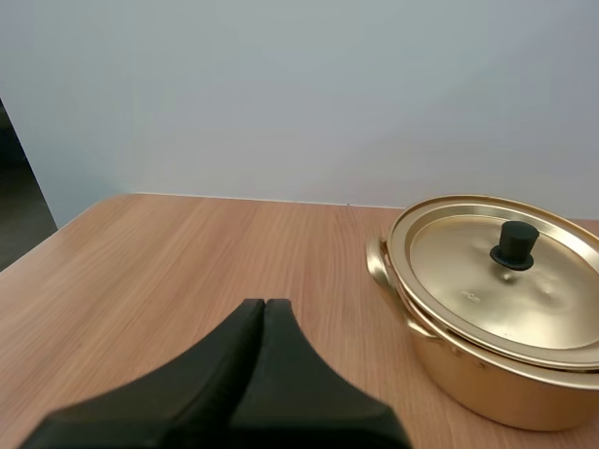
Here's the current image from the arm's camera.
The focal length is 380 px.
The surface at (97,177) vs the surface at (158,77): how much deeper into the scene is the first in millimetres? Use a full sentence.
Measured from the camera, the surface at (97,177) sits behind the surface at (158,77) by 91 mm.
Compared with the surface at (578,400), is the surface at (73,102) closer to the camera? Write 1 for yes and 0 for no.
0
Can you measure the surface at (459,181) to the surface at (578,400) in millimetres? Use a full sentence.
The Euclidean distance from the surface at (459,181) to the surface at (578,400) measures 305 mm.
